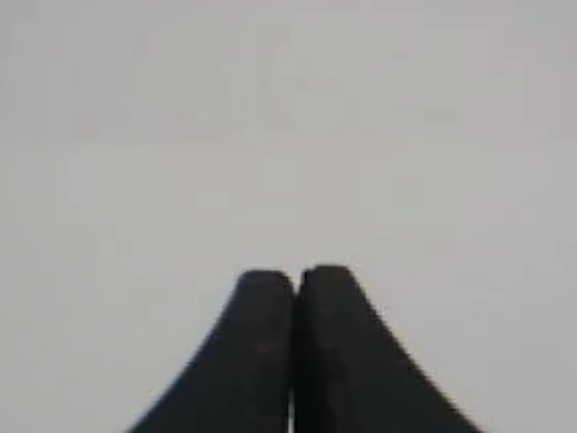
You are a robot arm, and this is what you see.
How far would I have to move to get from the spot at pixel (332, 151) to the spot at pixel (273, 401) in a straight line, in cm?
41.0 cm.
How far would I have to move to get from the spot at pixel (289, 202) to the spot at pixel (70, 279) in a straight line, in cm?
10.6 cm.
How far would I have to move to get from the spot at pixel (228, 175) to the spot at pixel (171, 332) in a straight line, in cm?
10.3 cm.
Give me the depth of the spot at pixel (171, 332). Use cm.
39.6 cm.
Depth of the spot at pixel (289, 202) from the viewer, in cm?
46.2 cm.
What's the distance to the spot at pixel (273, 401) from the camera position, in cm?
8.8 cm.
